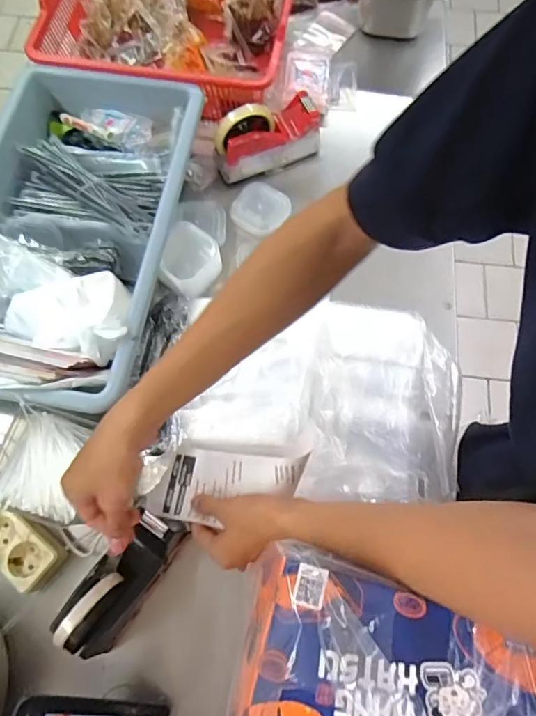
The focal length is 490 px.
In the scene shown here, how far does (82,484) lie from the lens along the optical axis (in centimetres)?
44.5

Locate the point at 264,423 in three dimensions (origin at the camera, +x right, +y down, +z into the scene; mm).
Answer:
(-5, 80, 607)

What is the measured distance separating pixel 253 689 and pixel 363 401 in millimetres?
371

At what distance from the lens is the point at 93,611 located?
491 millimetres

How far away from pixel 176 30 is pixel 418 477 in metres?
0.83

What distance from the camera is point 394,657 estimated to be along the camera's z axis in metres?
0.32

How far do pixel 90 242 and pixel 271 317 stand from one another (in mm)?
368

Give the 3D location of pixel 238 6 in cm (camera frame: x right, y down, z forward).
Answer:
(-5.1, -60.2, 81.5)

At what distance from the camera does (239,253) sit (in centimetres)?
73.5

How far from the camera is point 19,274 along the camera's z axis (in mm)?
625

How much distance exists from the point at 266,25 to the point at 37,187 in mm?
482

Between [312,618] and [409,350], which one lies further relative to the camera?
[409,350]

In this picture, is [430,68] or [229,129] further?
[430,68]

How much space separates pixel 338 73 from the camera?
32.46 inches

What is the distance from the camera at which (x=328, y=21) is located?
892 millimetres

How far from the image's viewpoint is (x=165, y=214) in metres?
0.66

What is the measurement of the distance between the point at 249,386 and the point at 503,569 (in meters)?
0.39

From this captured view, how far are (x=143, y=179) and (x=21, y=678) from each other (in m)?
0.68

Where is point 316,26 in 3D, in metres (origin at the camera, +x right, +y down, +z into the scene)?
(0.088, -0.606, 0.873)

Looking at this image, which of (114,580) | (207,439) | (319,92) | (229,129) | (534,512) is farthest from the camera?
(319,92)

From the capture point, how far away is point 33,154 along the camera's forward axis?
72.3 cm

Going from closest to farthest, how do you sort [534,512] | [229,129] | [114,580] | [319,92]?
[534,512], [114,580], [229,129], [319,92]

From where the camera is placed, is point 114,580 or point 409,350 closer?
point 114,580
